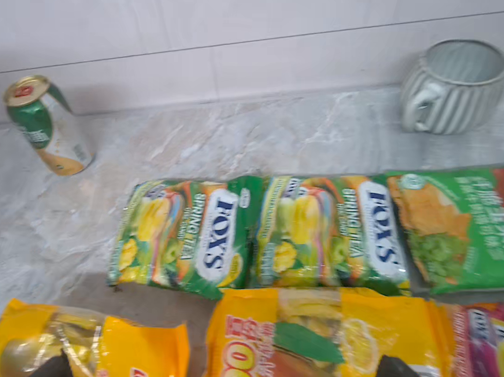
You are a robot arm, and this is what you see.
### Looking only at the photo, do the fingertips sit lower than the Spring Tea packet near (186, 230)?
Yep.

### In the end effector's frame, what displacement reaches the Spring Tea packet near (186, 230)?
In the end effector's own frame, reaching the Spring Tea packet near (186, 230) takes a move of 3.3 centimeters left, 8.7 centimeters down and 21.3 centimeters forward.

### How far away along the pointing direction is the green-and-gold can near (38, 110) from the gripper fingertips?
I'd say 30.3 centimeters.

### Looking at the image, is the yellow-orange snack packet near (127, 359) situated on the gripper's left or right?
The answer is left.

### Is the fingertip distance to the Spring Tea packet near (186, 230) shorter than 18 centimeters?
Nope

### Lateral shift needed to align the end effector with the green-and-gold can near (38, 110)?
Should be 20.6 centimeters left.

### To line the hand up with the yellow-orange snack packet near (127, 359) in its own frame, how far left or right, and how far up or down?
The in-plane displacement from the gripper axis to the yellow-orange snack packet near (127, 359) amounts to 6.9 centimeters left and 12.1 centimeters down.

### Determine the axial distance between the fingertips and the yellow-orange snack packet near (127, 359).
The yellow-orange snack packet near (127, 359) is 9.8 centimeters ahead.

